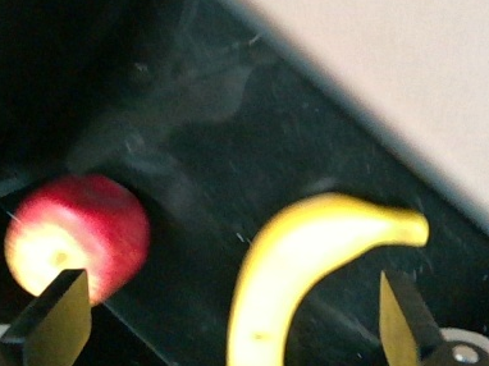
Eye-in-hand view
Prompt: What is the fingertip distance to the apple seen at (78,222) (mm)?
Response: It measures 139mm.

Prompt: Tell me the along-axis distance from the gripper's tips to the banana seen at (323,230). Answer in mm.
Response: Around 100mm to go.

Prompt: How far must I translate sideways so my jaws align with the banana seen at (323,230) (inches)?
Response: Roughly 1.6in right.

